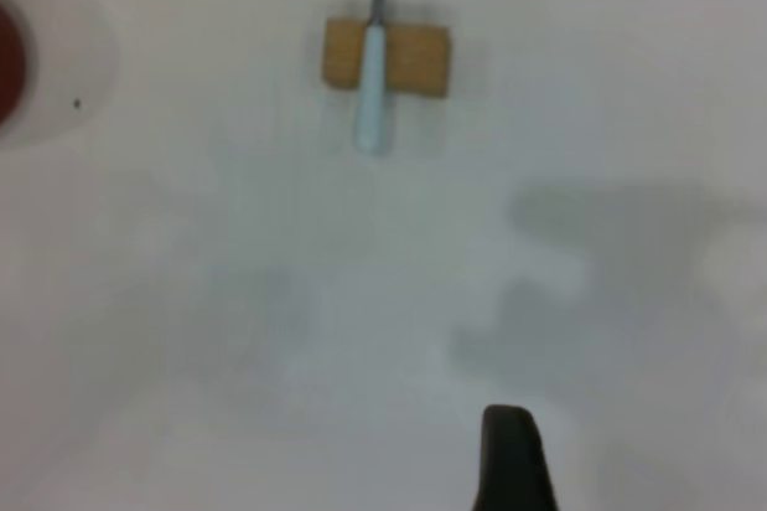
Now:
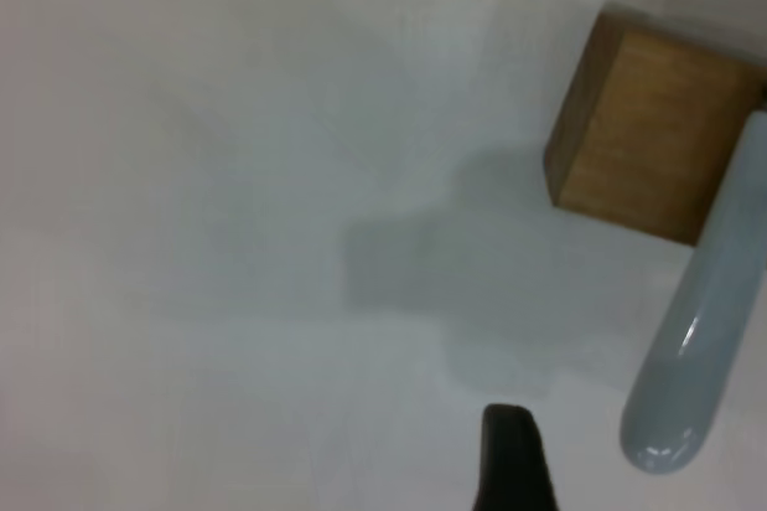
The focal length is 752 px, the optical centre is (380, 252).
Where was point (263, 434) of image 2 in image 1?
[243, 252]
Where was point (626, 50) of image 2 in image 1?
[341, 31]
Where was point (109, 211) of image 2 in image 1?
[170, 155]
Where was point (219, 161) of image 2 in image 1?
[215, 124]
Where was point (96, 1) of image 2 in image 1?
[164, 71]
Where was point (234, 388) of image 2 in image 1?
[228, 230]
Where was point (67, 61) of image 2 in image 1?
[153, 96]
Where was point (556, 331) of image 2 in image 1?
[363, 171]
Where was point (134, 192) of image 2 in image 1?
[180, 145]
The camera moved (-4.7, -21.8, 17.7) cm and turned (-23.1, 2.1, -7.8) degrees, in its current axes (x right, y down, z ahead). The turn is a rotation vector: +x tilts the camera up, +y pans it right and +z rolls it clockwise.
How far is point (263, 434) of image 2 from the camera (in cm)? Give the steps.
In image 1: (243, 252)
Lens distortion: small
Without the rotation = (243, 252) rotated by (23.1, -2.1, 7.8) degrees = (224, -93)
Parallax in y = -93 - 434 = -527 px
Pixels from centre = -93 - 252 = -345 px
Depth = (focal length * move down - pixels from centre * move ahead) / parallax = (752 * (-21.8) - (-345) * 17.7) / (-527) = (-16393.6 - (-6106.5)) / (-527) = -10287.1 / (-527) = 19.5 cm
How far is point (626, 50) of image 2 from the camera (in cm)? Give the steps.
In image 1: (341, 31)
Lens distortion: small
Without the rotation = (341, 31) rotated by (23.1, -2.1, 7.8) degrees = (362, -374)
Parallax in y = -374 - 50 = -424 px
Pixels from centre = -374 - 252 = -626 px
Depth = (focal length * move down - pixels from centre * move ahead) / parallax = (752 * (-21.8) - (-626) * 17.7) / (-424) = (-16393.6 - (-11080.2)) / (-424) = -5313.4 / (-424) = 12.5 cm
